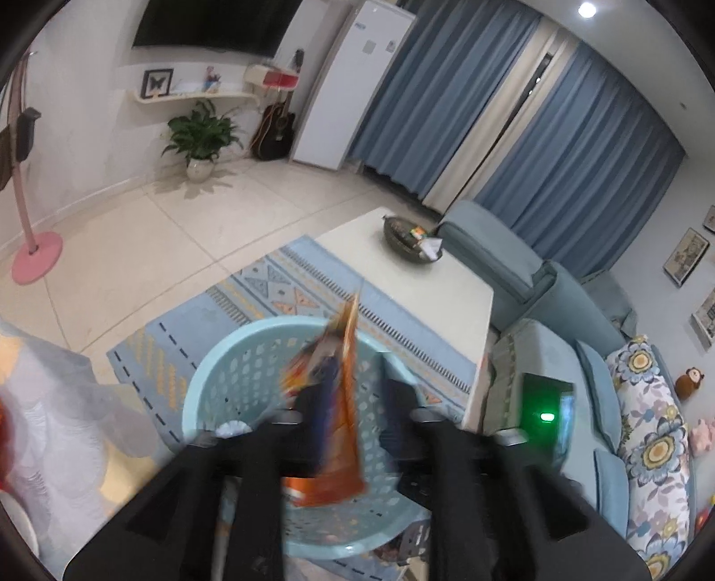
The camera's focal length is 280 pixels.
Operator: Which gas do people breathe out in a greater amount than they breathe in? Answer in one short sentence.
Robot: People breathe out more carbon dioxide than they breathe in.
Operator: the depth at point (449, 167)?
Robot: 2.19 m
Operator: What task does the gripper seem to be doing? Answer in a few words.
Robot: Moving an orange package at the basket
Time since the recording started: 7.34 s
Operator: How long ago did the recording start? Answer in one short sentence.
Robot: The recording started 7.34 s ago.
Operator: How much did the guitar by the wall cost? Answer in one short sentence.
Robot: I can't tell the guitar's price from a photo.
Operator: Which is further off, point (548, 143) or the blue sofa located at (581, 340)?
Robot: point (548, 143)
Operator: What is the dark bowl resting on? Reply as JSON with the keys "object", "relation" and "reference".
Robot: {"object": "dark bowl", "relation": "on", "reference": "white coffee table"}
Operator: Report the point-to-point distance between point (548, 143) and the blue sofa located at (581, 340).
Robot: 1.69 m
